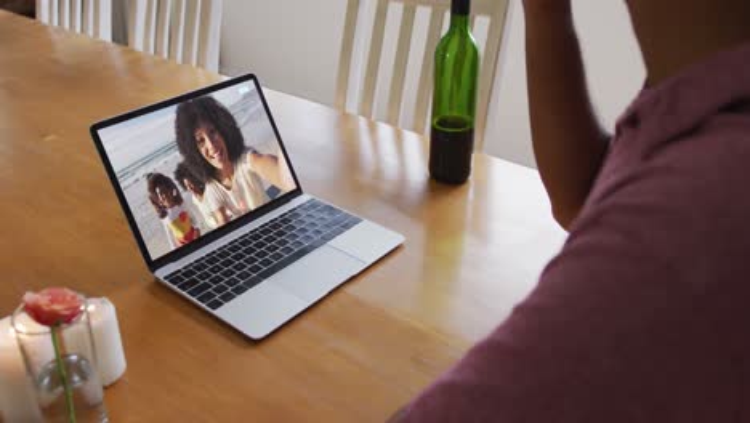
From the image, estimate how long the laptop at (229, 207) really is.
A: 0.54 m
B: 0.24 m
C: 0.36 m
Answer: C
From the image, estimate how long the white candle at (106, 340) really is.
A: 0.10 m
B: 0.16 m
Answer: A
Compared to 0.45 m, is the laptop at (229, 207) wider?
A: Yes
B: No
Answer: B
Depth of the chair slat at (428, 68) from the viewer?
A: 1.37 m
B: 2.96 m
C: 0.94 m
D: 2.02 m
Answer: D
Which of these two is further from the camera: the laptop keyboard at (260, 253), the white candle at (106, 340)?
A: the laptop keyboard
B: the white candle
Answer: A
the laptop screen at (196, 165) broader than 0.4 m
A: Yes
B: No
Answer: B
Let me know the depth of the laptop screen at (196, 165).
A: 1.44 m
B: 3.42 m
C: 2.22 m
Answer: A
